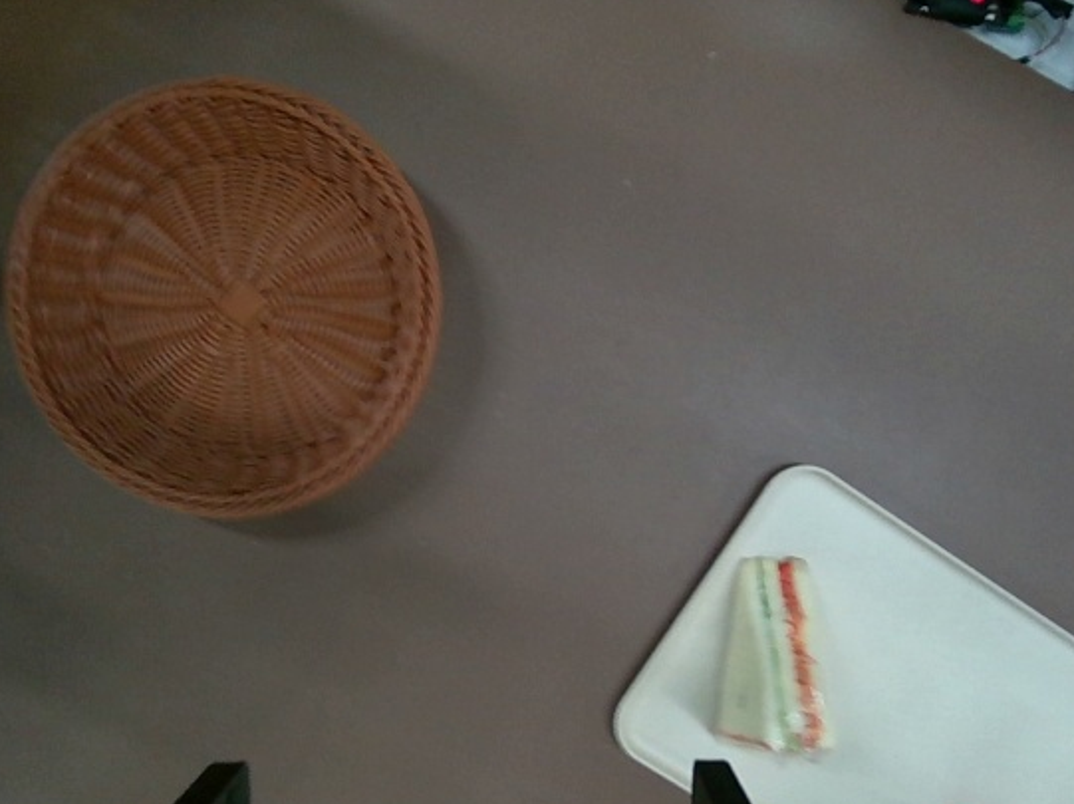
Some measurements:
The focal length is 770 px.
The true width of the reddish-brown wicker basket at <225, 270> is 11.4 inches.
From the lens, the reddish-brown wicker basket at <225, 270> is about 21.7 inches away.
